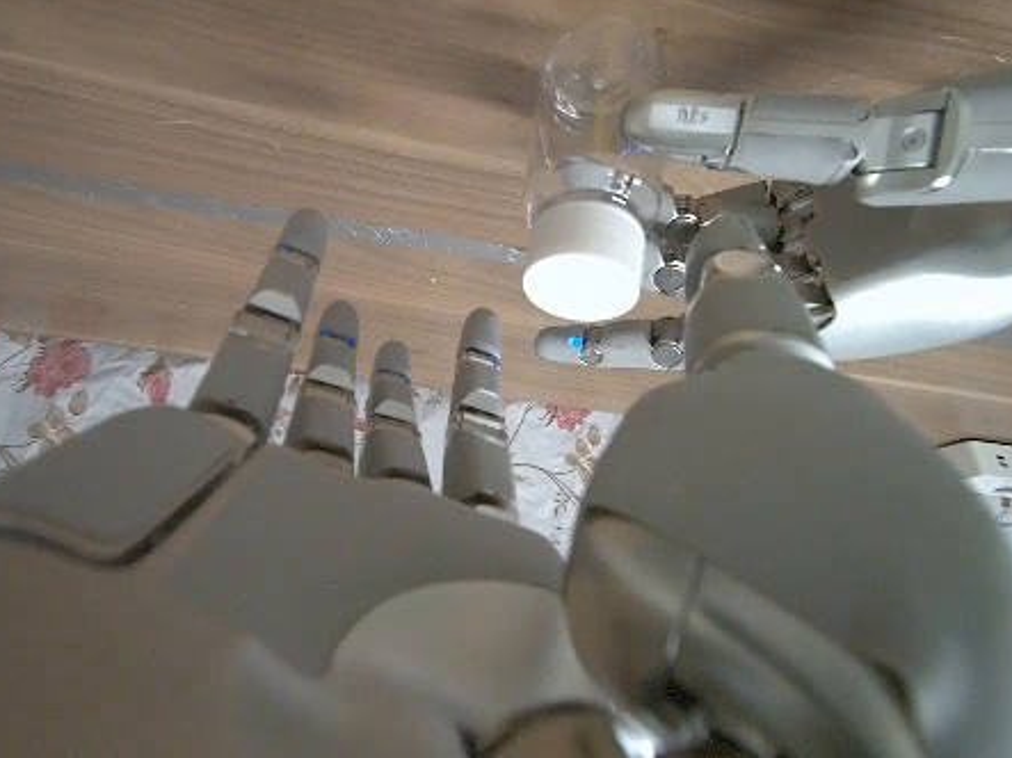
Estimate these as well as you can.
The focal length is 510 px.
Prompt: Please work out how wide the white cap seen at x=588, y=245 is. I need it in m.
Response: I'd estimate 0.03 metres.

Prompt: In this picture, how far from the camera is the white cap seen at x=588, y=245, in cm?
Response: Roughly 15 centimetres.

